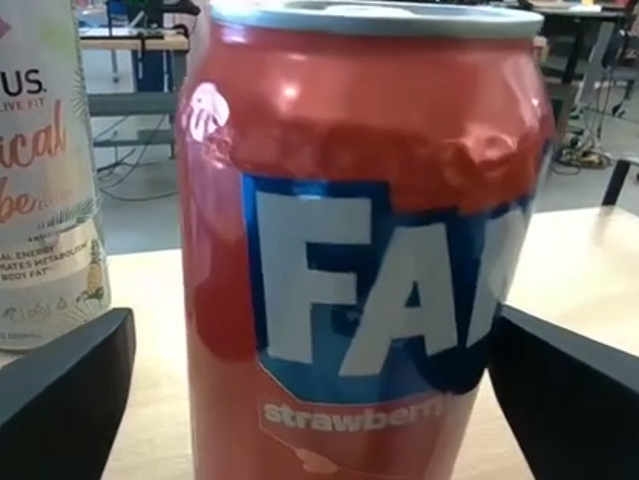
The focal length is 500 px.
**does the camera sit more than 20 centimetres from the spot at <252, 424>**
Nope

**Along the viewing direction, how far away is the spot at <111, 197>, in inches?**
Approximately 107.9 inches

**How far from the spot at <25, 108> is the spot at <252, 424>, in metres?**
Approximately 0.121 metres

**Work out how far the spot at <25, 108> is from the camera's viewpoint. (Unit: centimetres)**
Approximately 14.3 centimetres

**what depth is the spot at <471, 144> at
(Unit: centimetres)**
Approximately 6.5 centimetres

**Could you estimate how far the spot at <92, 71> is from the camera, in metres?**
Approximately 3.375 metres

